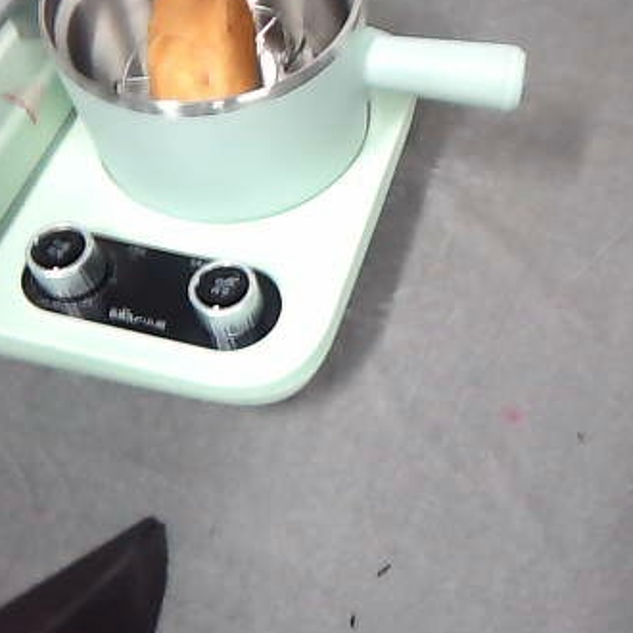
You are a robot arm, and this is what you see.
Where's the potato @ (x=204, y=33) relative to you, gripper frame, all three ways in inches?
left: 3.8, then up: 2.3, then forward: 13.1
